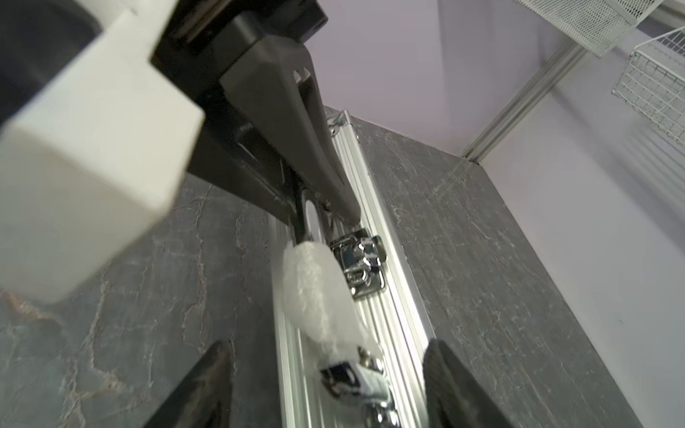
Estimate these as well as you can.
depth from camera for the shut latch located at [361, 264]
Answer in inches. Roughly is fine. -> 5in
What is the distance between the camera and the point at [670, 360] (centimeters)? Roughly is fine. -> 49cm
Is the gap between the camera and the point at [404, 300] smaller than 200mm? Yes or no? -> Yes
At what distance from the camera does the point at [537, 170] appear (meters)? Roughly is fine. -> 0.68m
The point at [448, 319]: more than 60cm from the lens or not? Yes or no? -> No
